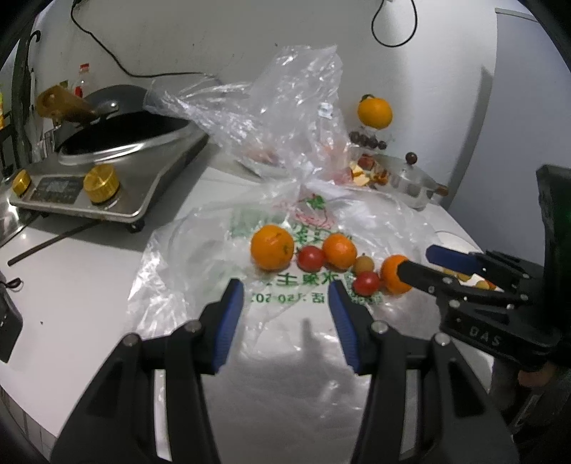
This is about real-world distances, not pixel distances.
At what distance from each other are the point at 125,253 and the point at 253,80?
0.532 metres

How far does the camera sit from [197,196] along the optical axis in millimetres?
317

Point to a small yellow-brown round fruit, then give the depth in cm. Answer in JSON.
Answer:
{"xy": [363, 264], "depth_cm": 22.8}

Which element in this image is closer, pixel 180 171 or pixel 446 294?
pixel 446 294

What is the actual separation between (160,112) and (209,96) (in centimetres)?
11.0

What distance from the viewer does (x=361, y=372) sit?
6.4 cm

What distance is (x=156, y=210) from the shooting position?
272mm

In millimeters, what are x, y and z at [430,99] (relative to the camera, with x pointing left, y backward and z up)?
(-523, -540, 467)

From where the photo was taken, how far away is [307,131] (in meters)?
0.331

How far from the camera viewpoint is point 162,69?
0.413 metres

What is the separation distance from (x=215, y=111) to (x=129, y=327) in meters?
0.368

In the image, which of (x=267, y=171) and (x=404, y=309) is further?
(x=267, y=171)

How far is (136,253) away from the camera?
0.674 feet

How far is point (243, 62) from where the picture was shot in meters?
0.453

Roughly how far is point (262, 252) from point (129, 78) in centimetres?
66.1

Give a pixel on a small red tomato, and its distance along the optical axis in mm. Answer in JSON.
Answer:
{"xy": [311, 258], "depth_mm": 224}

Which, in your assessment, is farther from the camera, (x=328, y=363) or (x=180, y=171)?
(x=180, y=171)

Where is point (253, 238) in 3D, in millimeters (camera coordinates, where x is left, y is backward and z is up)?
(29, -211, -8)

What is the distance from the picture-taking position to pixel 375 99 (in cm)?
46.0
